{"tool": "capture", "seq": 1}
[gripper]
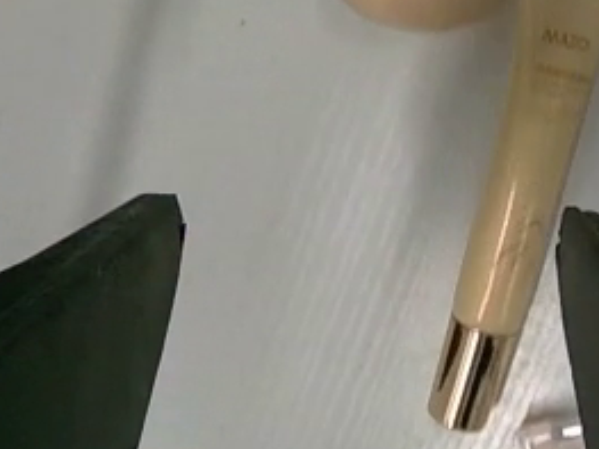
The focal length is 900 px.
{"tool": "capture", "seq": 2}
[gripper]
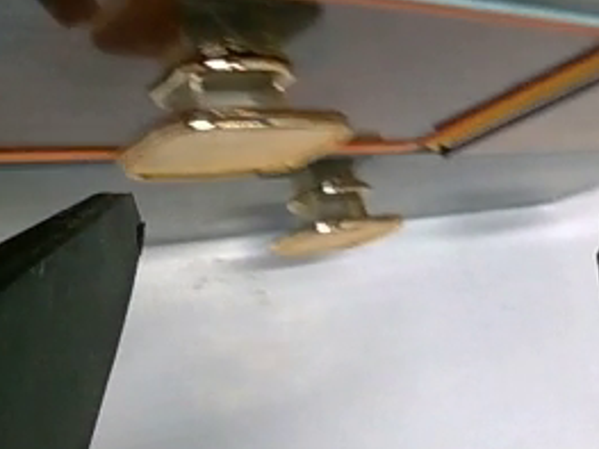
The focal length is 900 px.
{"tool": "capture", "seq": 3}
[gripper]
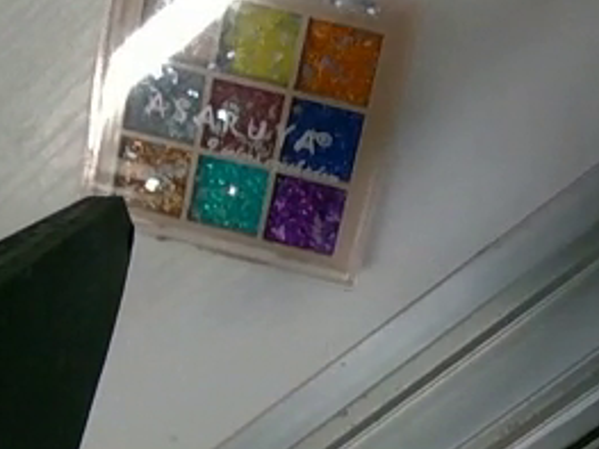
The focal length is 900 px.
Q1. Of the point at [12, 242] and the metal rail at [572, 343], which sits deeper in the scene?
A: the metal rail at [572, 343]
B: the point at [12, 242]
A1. A

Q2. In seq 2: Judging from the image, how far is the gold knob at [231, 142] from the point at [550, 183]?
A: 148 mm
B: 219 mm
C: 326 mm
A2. B

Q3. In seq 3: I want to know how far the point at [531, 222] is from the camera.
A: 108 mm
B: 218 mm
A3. B

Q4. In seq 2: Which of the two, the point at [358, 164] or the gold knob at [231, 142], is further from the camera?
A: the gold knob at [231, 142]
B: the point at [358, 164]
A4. B

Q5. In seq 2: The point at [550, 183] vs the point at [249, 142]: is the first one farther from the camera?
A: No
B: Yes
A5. B

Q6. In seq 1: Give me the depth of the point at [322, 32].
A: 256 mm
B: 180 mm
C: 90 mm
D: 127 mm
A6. A

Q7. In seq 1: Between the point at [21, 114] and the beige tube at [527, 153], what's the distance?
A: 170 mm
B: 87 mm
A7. A

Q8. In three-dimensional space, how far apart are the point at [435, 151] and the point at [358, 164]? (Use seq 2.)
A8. 22 mm.

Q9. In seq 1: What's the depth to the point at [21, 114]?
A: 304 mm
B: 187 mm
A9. A

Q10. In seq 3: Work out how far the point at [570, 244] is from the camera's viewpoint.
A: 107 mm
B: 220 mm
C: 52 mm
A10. B

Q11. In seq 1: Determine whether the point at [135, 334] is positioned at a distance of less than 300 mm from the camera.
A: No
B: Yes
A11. B

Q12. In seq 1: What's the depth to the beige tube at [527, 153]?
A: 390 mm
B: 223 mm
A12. B

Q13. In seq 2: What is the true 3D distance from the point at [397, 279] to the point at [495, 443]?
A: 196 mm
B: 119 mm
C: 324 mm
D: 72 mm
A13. D

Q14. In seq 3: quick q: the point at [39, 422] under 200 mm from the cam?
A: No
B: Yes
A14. B

